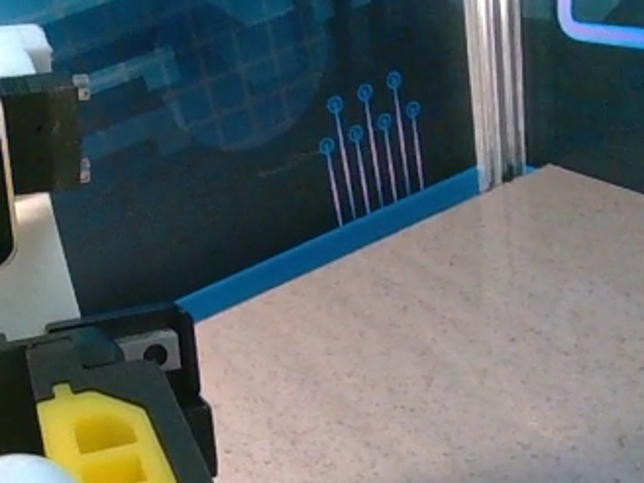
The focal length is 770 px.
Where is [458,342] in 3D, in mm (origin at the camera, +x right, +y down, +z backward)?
(109, 84, -646)

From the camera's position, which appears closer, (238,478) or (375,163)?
(238,478)

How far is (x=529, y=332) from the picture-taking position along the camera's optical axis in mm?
642

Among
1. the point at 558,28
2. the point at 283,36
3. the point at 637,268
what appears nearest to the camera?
the point at 637,268

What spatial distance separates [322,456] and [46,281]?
16.26 inches

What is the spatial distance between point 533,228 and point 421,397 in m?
0.267

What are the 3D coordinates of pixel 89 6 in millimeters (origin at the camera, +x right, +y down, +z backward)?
(-204, -205, -674)

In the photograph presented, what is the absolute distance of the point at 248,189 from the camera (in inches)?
32.06

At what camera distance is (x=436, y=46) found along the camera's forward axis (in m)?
0.879

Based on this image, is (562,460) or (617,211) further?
(617,211)

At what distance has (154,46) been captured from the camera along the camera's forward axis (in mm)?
715

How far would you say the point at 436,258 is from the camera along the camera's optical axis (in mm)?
772

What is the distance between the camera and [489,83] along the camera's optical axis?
901mm

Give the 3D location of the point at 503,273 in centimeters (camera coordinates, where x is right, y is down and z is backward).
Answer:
(16.1, 3.1, -72.6)

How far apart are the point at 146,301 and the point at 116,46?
259 millimetres

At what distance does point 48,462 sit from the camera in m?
0.104

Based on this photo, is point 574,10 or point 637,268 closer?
point 637,268

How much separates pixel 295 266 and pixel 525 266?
0.241 m

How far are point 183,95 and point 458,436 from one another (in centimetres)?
40.9

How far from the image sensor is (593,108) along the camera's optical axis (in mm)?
838

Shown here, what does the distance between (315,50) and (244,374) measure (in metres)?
0.344

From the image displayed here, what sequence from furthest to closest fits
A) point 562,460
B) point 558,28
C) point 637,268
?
1. point 558,28
2. point 637,268
3. point 562,460

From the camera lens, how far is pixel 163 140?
0.748m
